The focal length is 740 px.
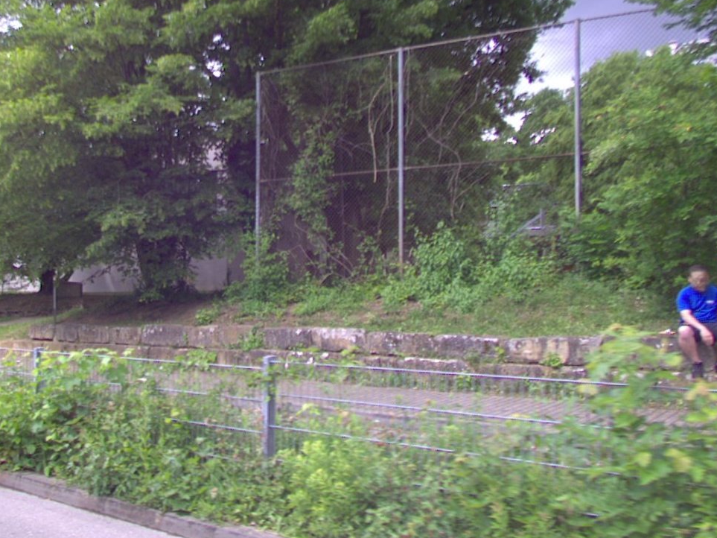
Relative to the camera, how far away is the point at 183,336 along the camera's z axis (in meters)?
13.5

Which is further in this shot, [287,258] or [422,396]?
[287,258]

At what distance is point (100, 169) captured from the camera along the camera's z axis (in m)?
18.6

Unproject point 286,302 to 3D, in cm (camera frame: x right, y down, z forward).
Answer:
(-133, 61, 1359)

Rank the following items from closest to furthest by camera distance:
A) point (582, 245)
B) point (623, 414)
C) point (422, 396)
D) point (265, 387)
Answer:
point (623, 414) < point (422, 396) < point (265, 387) < point (582, 245)

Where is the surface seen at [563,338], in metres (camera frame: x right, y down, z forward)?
(2.53, 0.86, 10.04)

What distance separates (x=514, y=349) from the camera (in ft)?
33.7

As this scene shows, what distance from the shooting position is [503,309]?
38.7ft

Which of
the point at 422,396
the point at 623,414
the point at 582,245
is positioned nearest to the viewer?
the point at 623,414

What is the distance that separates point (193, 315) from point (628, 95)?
878cm

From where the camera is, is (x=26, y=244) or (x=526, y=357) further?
(x=26, y=244)

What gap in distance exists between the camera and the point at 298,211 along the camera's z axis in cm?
1646

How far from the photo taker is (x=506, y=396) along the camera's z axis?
33.0 feet

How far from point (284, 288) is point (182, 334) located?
208 cm

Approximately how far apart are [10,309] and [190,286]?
16.4 metres

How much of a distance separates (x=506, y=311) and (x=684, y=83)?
12.2 feet

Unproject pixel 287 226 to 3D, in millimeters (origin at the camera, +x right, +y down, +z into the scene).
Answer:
(-1525, -866, 15657)

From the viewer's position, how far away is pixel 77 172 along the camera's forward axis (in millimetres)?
15241

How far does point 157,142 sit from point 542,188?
51.7 metres

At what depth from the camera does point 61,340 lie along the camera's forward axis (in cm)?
1528

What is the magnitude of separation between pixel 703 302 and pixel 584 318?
188cm

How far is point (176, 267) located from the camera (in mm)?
14830
